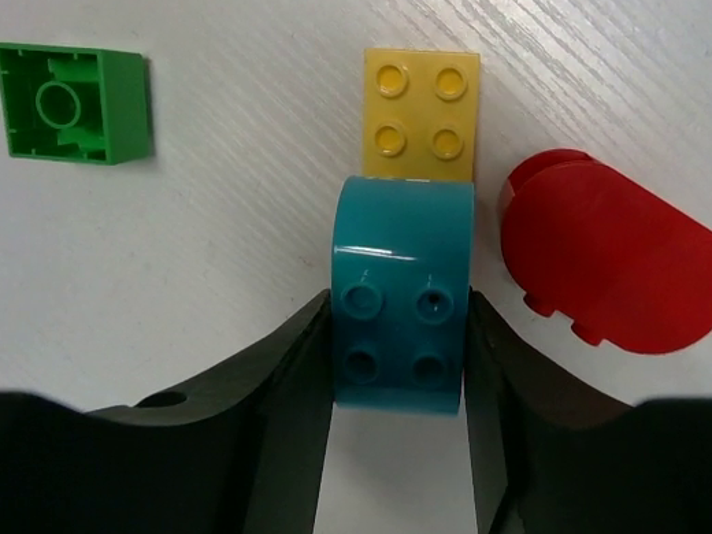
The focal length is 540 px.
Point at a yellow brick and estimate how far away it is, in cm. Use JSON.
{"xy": [421, 111], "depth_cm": 15.3}
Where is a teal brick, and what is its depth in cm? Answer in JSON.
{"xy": [401, 264], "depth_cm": 12.1}
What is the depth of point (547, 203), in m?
0.135
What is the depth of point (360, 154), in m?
0.168
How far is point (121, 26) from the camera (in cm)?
16.3
